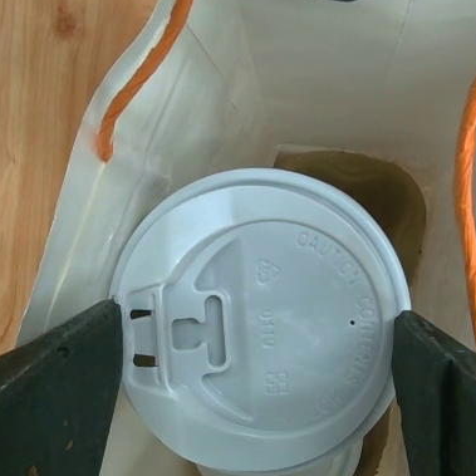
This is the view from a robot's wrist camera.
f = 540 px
I'm about to grab the white lid at pixel 259,292. How wide is it?
About 0.076 m across.
